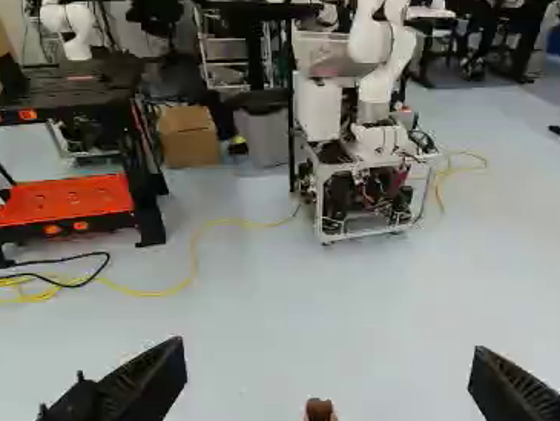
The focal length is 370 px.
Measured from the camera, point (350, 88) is 1.54 m away.
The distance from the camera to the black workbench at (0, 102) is 1.33 m.
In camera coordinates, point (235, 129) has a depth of 2.86 m.
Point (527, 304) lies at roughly 1.28 m from the camera.
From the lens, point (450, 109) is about 3.21 m away.
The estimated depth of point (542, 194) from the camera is 1.97 m.
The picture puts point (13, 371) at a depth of 1.20 m.
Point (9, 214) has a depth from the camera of 1.68 m.
